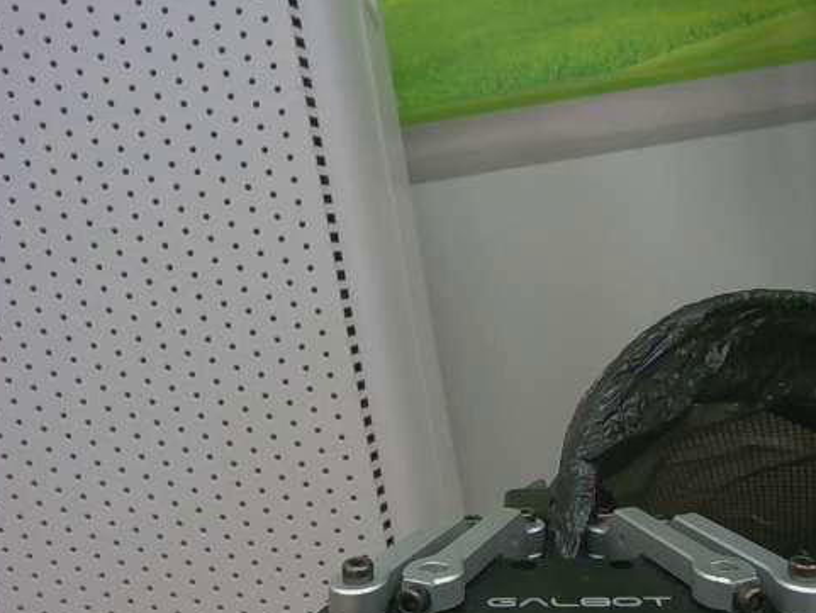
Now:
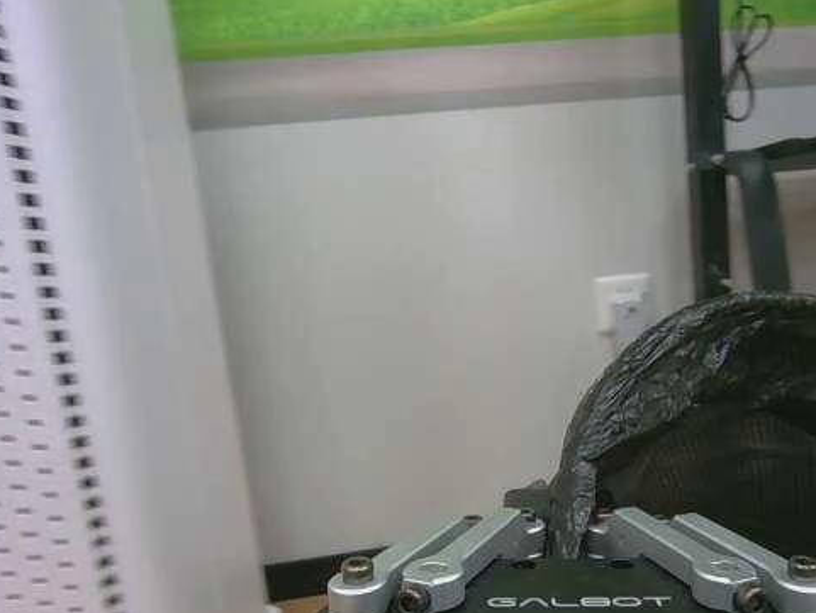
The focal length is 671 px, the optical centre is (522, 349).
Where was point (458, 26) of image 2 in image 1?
[624, 72]
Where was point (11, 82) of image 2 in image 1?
[326, 183]
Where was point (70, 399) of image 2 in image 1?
[368, 439]
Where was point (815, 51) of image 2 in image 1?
out of view
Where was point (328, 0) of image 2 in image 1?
[504, 61]
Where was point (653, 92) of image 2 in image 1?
out of view
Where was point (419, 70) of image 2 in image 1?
[588, 116]
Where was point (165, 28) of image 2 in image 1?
[392, 110]
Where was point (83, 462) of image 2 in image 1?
[377, 492]
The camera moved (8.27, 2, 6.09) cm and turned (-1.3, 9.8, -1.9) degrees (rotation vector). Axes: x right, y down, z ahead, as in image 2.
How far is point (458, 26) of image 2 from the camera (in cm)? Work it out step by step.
Match in image 1: (624, 72)
Lens distortion: small
Corrected for the turn = (624, 72) rotated by (1.3, -9.8, 1.9) degrees = (518, 59)
Disparity in x = 518 - 458 = 60 px
Pixels from centre = 518 - 522 = -4 px
Depth = (focal length * move right - pixels from centre * move ahead) / disparity = (671 * 8.27 - (-4) * 6.09) / 60 = (5549.17 - (-24.36)) / 60 = 5573.53 / 60 = 92.9 cm
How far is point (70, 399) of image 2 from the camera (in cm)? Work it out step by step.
Match in image 1: (368, 439)
Lens distortion: small
Corrected for the turn = (368, 439) rotated by (1.3, -9.8, 1.9) degrees = (239, 421)
Disparity in x = 239 - 70 = 169 px
Pixels from centre = 239 - 522 = -283 px
Depth = (focal length * move right - pixels from centre * move ahead) / disparity = (671 * 8.27 - (-283) * 6.09) / 169 = (5549.17 - (-1723.47)) / 169 = 7272.64 / 169 = 43.0 cm
